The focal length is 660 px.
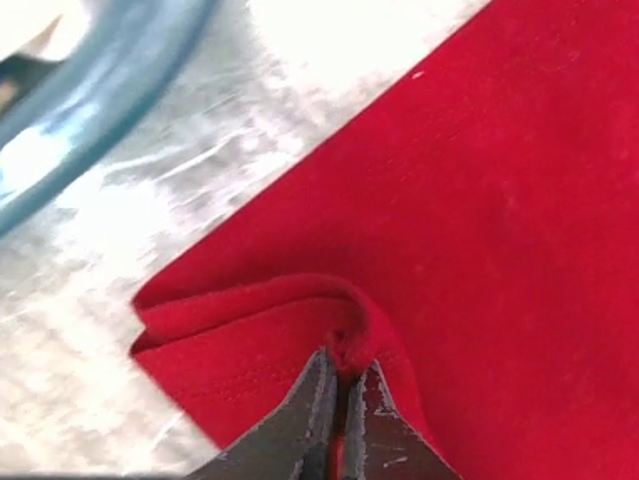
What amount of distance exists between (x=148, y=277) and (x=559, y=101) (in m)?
0.138

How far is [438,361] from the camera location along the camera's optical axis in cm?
21.7

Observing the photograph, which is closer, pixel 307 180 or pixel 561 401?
pixel 307 180

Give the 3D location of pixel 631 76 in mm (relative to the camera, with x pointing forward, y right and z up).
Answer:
(202, 98, 51)

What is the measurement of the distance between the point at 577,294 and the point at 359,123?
0.093 metres

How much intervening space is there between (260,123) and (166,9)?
0.287 feet

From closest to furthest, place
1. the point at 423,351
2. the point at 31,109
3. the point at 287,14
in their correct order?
1. the point at 31,109
2. the point at 287,14
3. the point at 423,351

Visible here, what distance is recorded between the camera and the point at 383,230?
0.680 feet

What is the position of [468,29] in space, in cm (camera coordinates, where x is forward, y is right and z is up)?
(19.6, 4.4, 6.2)

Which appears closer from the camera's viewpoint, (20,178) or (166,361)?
(20,178)

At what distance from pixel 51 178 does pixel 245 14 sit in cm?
9.6

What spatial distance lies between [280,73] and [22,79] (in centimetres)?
6.8

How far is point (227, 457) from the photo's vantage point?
3.43 inches

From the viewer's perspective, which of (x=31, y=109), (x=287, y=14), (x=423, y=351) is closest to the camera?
(x=31, y=109)

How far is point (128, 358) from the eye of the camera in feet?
0.697

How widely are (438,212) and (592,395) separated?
8.9 cm

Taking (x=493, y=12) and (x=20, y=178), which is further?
(x=493, y=12)

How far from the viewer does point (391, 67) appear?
198 millimetres

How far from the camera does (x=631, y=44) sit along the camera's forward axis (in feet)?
0.654

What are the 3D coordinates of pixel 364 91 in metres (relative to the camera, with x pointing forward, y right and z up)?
(0.199, 0.014, 0.044)

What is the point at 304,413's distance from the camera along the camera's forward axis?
0.344 feet

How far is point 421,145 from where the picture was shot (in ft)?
0.664

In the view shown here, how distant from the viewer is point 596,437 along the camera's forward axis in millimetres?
228
